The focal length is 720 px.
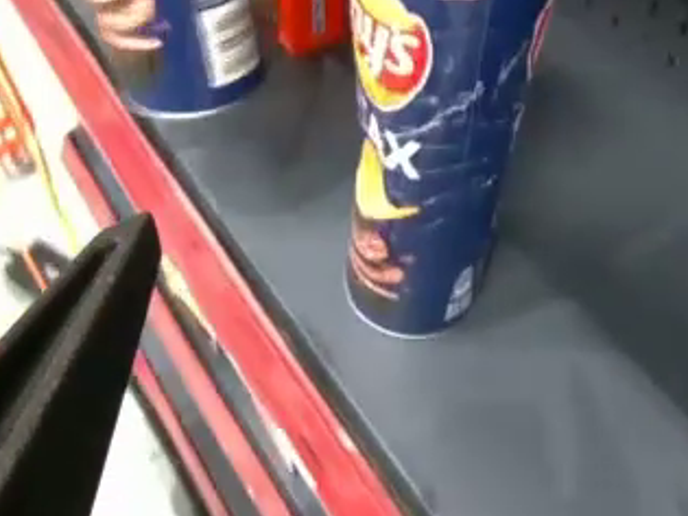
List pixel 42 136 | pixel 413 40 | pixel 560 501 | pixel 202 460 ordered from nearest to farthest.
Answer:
pixel 413 40 < pixel 560 501 < pixel 202 460 < pixel 42 136

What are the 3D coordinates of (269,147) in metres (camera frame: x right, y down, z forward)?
(-0.043, -0.065, 0.423)

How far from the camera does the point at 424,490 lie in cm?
30.0

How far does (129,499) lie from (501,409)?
1034 mm

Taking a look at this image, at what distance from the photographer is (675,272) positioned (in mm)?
362

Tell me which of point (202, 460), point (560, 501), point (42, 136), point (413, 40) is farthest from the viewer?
point (42, 136)

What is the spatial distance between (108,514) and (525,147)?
1.035 meters

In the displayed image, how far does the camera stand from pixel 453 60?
0.212 m

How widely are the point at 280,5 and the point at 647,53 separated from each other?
234 millimetres

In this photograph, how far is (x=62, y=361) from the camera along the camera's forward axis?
0.290 ft

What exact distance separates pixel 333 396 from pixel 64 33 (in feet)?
1.082

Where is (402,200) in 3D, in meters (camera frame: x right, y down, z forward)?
(0.022, -0.021, 0.264)

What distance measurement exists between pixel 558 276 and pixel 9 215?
58.86 inches

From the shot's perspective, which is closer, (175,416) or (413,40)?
(413,40)

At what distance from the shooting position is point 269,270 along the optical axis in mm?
369

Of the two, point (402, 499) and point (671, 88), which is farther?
point (671, 88)

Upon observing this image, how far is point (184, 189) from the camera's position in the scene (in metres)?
0.421

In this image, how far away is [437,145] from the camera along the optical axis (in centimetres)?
23.8

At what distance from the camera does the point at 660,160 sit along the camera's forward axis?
1.338ft

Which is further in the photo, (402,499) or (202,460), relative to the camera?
(202,460)

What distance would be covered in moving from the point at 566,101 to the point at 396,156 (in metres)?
0.231

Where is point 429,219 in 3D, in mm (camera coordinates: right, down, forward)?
(33, -14, 270)

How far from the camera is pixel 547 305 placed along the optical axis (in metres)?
0.353
